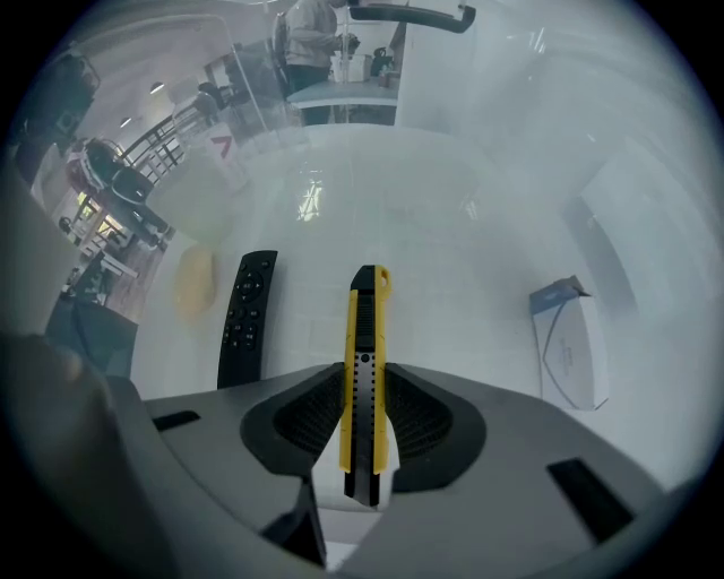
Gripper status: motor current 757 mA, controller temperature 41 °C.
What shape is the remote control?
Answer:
It is a long, thin rectangle.
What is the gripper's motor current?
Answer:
The motor current is 757 mA.
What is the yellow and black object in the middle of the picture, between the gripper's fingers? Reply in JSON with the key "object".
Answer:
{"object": "utility knife"}
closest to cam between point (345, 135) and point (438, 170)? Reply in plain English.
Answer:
Point (438, 170) is nearer.
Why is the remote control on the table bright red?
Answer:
The remote control is black, not bright red.
